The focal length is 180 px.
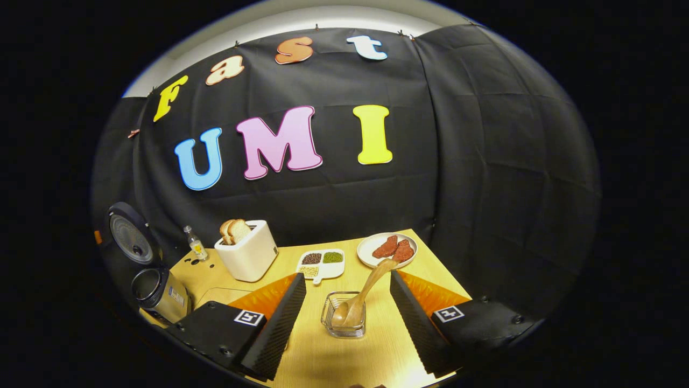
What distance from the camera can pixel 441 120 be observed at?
712mm

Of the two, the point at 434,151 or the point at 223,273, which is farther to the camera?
the point at 434,151

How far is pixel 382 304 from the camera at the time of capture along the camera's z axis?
33.3cm

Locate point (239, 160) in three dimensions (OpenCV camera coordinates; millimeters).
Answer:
(-460, -184, 626)

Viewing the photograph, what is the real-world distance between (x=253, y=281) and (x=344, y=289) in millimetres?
297

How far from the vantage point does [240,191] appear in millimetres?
661

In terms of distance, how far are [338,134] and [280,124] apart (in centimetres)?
25.7

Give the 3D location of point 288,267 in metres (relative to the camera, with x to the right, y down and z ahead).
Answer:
(-0.196, 0.269, 0.524)

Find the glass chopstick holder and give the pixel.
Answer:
(344,316)

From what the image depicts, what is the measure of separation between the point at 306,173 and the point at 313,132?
0.200m

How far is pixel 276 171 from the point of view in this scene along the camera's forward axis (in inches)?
26.57

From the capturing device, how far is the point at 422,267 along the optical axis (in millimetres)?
439

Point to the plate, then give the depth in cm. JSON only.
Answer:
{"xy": [371, 244], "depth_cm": 59.4}

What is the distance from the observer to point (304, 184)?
0.712 m

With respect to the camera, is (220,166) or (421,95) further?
(421,95)

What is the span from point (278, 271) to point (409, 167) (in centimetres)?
75.4

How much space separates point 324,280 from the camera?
1.474 feet

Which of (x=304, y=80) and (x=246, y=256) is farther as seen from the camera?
(x=304, y=80)

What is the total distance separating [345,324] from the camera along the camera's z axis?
0.731ft
